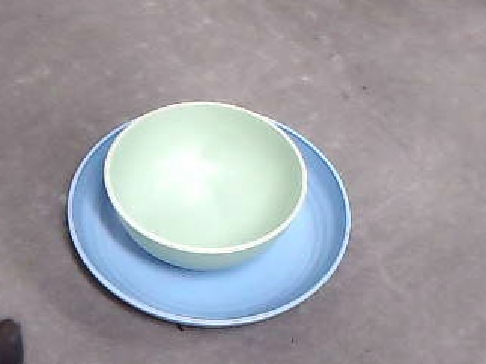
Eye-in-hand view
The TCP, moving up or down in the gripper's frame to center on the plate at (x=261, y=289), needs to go 16.8 centimeters down.
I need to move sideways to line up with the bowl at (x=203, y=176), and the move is 5.8 centimeters to the left.
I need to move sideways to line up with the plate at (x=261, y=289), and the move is 1.3 centimeters to the left.
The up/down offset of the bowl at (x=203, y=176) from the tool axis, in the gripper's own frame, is 11.7 centimeters down.
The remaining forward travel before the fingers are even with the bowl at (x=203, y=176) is 38.5 centimeters.
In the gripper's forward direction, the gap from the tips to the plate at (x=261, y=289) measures 30.3 centimeters.
